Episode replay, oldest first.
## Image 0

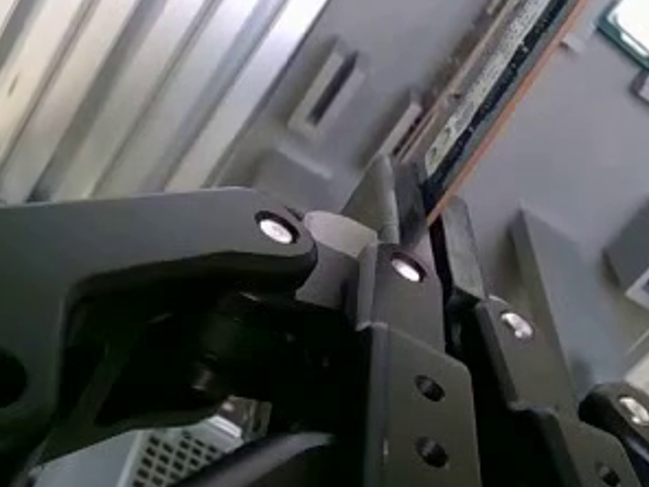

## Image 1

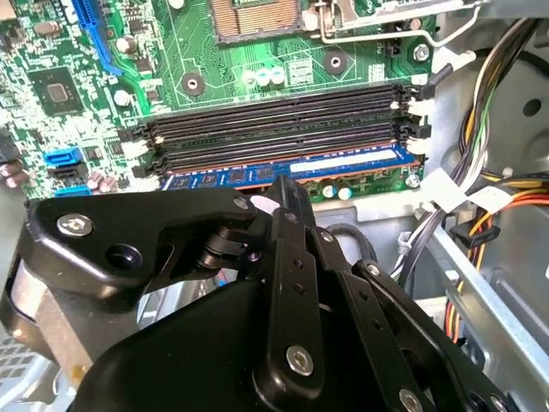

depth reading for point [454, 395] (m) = 0.08
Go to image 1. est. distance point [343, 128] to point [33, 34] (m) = 0.16
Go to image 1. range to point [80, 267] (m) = 0.06
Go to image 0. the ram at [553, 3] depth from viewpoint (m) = 0.13
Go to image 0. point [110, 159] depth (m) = 0.38
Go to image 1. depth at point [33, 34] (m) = 0.16
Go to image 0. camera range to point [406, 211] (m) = 0.14
